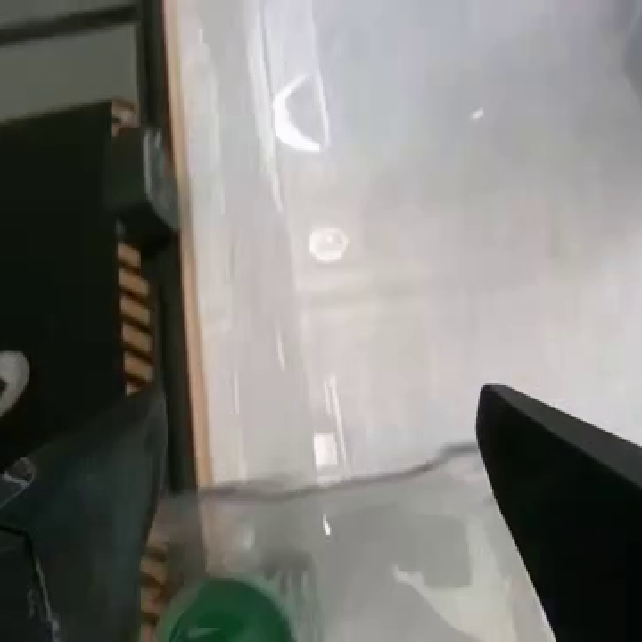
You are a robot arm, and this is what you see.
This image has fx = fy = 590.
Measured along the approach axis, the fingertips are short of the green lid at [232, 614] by 0.04 metres.
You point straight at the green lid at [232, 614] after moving 0.03 metres to the left and 0.09 metres down.
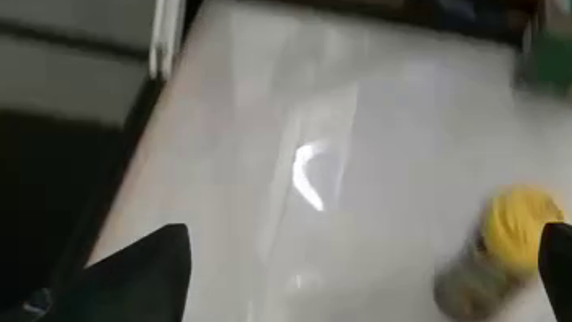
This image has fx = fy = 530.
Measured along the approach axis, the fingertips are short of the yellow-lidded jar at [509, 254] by 0.14 metres.
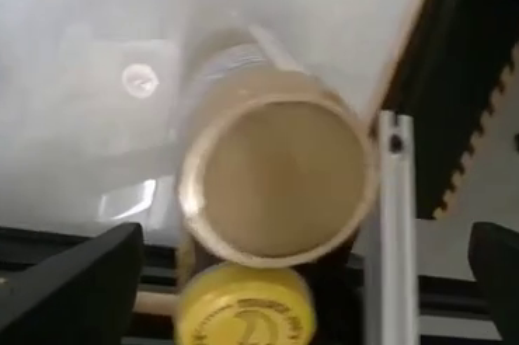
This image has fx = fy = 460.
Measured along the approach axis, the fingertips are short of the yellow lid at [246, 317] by 0.03 metres.
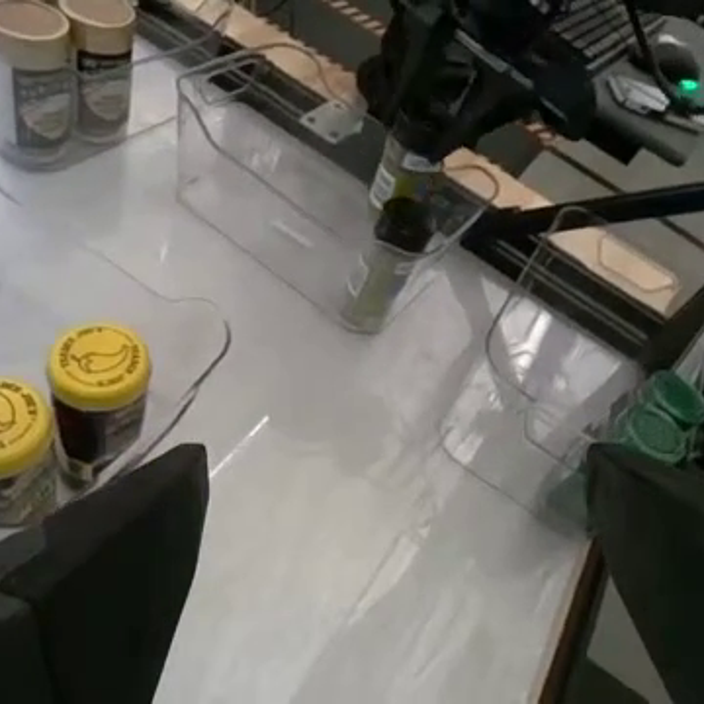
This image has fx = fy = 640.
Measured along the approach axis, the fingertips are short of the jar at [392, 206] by 0.40 metres.
